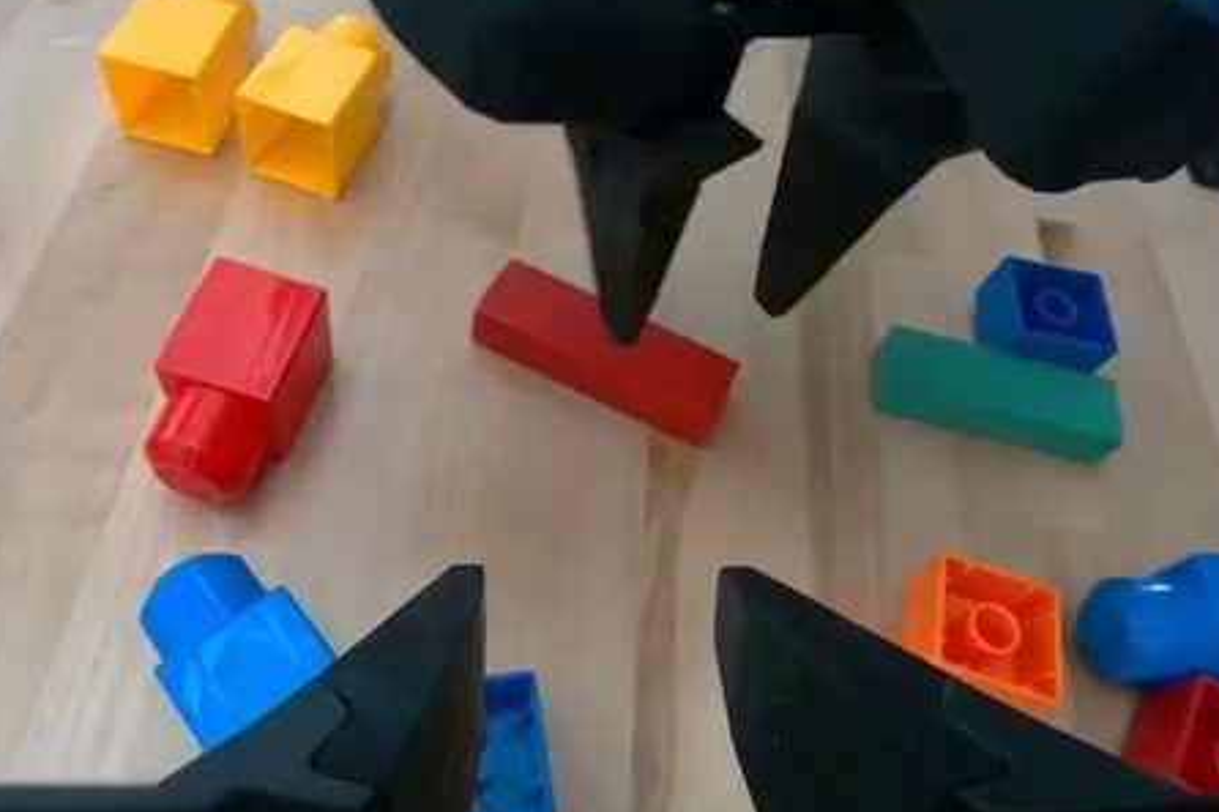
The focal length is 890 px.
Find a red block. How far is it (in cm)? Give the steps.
Location: (662, 378)
Edge pixels: (485, 297), (723, 407)
Span in pixels = sqrt((723 - 485)^2 + (407 - 297)^2) = 262 px
Physical span ≈ 7.5 cm
Distance from the camera = focal length * physical span / span in pixels = 890 * 7.5 / 262 = 25.5 cm
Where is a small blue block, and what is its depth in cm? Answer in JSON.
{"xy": [1045, 321], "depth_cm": 27.3}
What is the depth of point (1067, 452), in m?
0.271
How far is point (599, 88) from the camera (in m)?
0.146
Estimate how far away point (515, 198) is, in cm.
29.8
